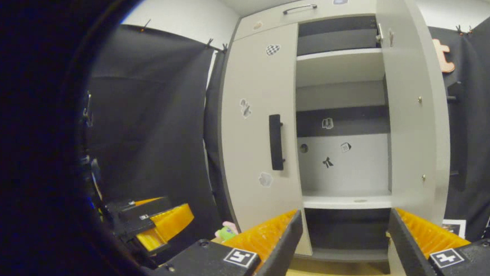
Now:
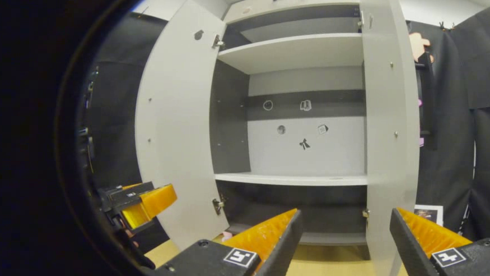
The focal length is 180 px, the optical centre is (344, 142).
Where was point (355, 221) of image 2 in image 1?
[377, 238]
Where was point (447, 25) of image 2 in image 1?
[464, 29]
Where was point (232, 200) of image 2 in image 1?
hidden
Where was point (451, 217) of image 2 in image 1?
[473, 230]
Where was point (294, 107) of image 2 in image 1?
[315, 126]
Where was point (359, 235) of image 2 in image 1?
[382, 251]
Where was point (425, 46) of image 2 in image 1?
[445, 53]
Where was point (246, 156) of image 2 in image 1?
hidden
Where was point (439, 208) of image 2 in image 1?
[462, 222]
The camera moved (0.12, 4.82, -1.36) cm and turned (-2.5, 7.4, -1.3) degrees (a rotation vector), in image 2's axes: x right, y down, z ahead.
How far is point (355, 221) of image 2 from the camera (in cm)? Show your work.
In image 1: (377, 238)
Lens distortion: too large to triangulate
Depth by eye ≈ 62.8 cm
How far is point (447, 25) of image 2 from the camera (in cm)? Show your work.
In image 1: (464, 29)
Lens distortion: too large to triangulate
Depth by eye ≈ 86.4 cm
